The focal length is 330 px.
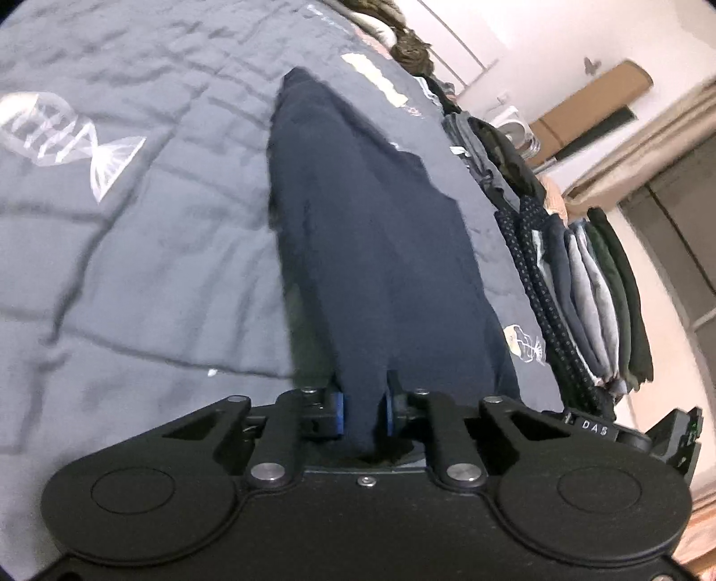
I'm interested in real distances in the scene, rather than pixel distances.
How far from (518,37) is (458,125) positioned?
1219 millimetres

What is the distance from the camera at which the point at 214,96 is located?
0.718ft

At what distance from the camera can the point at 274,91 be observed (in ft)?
0.946

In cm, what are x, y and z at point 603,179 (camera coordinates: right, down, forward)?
(114.7, -56.8, 125.8)

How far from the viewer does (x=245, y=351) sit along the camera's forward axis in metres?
0.148

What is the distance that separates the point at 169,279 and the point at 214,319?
0.095ft

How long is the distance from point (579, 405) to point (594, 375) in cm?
5.4

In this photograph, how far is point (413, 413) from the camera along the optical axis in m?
0.102

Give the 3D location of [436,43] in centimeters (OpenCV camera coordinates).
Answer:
(35.2, -128.1, 131.3)

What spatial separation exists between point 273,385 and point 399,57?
136.2cm

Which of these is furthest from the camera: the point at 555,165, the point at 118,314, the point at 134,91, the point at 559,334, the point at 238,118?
the point at 555,165

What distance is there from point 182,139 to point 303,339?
153 millimetres

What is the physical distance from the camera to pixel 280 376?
155mm

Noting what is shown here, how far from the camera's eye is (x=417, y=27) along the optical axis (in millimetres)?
1226

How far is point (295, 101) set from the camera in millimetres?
246

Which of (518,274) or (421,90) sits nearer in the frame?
(518,274)

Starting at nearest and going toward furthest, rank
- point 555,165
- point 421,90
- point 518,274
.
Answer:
point 518,274 < point 421,90 < point 555,165

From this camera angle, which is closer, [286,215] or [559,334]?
[286,215]

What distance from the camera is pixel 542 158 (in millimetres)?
1655

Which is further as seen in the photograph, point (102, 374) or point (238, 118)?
point (238, 118)

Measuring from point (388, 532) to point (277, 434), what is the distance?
0.132ft

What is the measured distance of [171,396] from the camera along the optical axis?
0.371ft

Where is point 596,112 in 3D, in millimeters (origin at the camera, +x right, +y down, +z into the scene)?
(1334, -1071, 1393)
